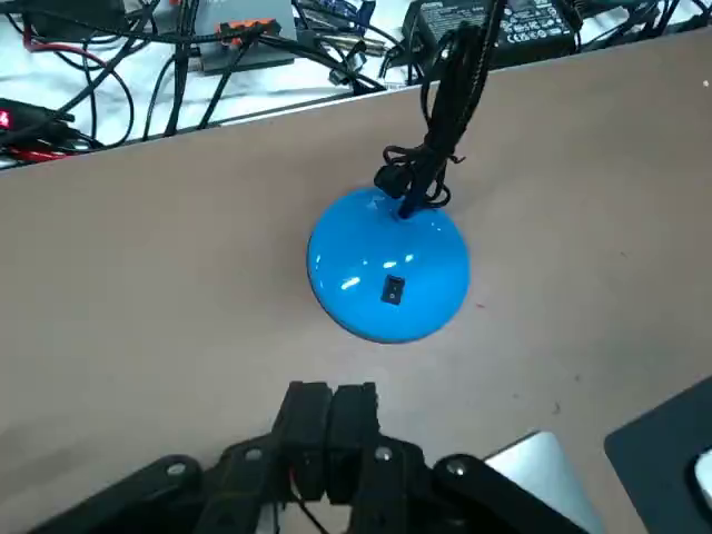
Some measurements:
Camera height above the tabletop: 334 millimetres
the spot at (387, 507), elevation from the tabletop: 245 millimetres
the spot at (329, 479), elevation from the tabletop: 210 millimetres
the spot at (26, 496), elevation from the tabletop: 0 millimetres
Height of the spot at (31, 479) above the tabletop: 0 millimetres
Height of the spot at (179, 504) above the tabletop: 225 millimetres
